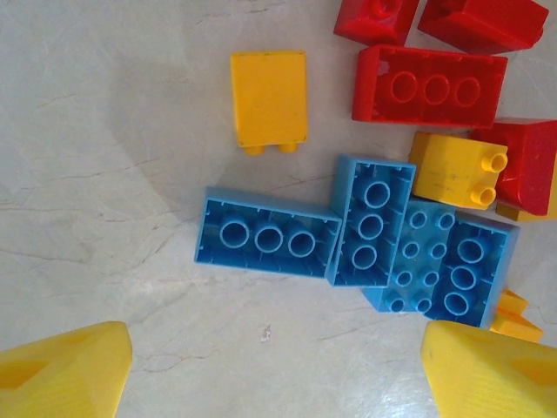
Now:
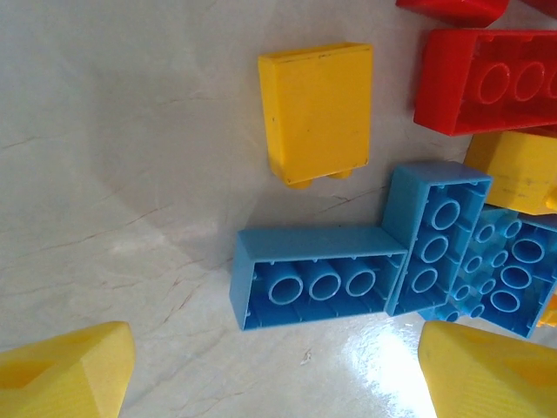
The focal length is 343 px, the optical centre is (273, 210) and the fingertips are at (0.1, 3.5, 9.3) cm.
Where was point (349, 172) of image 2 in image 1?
[294, 148]
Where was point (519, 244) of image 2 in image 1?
[463, 244]
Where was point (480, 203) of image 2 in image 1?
[408, 188]
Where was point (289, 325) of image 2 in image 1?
[236, 269]
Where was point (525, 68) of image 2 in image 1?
[429, 78]
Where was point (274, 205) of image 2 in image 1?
[239, 173]
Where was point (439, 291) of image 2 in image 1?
[380, 272]
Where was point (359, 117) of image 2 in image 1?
[296, 102]
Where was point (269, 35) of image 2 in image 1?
[238, 45]
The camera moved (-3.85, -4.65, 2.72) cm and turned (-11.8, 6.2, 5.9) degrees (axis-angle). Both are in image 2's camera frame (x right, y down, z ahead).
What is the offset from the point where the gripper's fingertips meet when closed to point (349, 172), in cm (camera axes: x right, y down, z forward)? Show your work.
Match in image 1: (294, 148)
Lens distortion: small
Corrected for the turn = (294, 148) rotated by (11.8, -6.2, -5.9) degrees = (246, 71)
Parallax in x = 246 - 349 = -103 px
Pixels from centre = 246 - 273 = -27 px
Depth = (focal length · move right - pixels from centre · move ahead) / parallax = (343 · (-3.85) - (-27) · 2.72) / (-103) = (-1320.55 - (-73.44)) / (-103) = -1247.11 / (-103) = 12.1 cm
Right of the camera = (x - centre x) · depth / focal length = (349 - 273) · 12.1 / 343 = 2.7 cm
Down from the camera = (y - centre y) · depth / focal length = (172 - 210) · 12.1 / 343 = -1.3 cm
Offset = (right, down, depth) - fingertips = (2.7, -1.3, 12.1) - (0.1, 3.5, 9.3) = (2.6, -4.8, 2.8) cm
Would the fingertips close on that exact spot? no
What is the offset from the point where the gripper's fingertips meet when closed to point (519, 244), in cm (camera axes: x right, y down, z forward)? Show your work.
Match in image 1: (463, 244)
Lens distortion: small
Corrected for the turn = (463, 244) rotated by (11.8, -6.2, -5.9) degrees = (417, 156)
Parallax in x = 417 - 519 = -102 px
Pixels from centre = 417 - 273 = 144 px
Depth = (focal length · move right - pixels from centre · move ahead) / parallax = (343 · (-3.85) - 144 · 2.72) / (-102) = (-1320.55 - 391.68) / (-102) = -1712.23 / (-102) = 16.8 cm
Right of the camera ≈ 12.2 cm
Down from the camera ≈ 1.7 cm
Offset = (right, down, depth) - fingertips = (12.2, 1.7, 16.8) - (0.1, 3.5, 9.3) = (12.1, -1.8, 7.5) cm
Would the fingertips close on that exact spot? no
